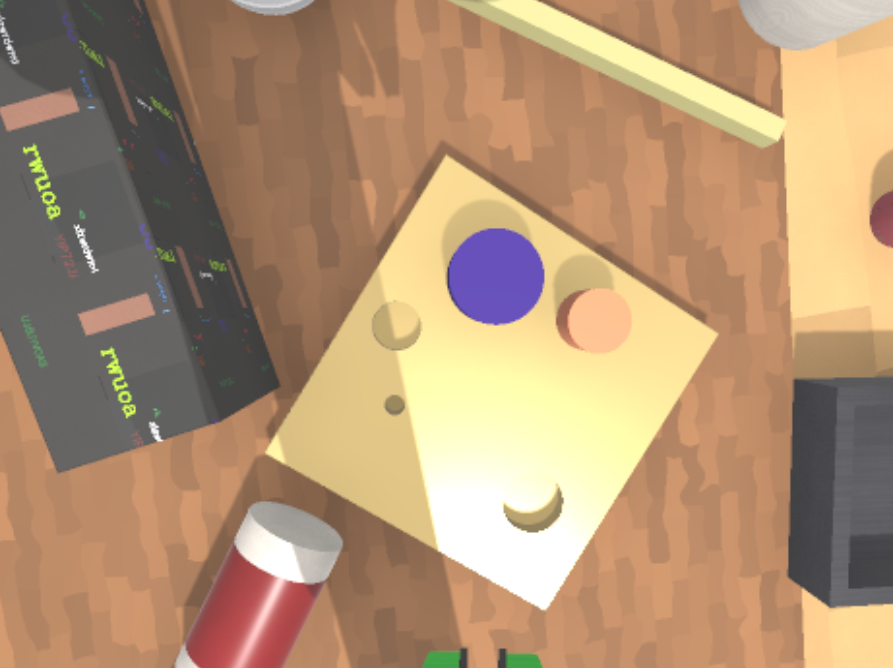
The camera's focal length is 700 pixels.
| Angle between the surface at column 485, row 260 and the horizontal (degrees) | 0° |
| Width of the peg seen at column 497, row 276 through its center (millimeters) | 40 mm |
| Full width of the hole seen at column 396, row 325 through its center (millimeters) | 22 mm |
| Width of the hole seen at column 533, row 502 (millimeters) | 29 mm |
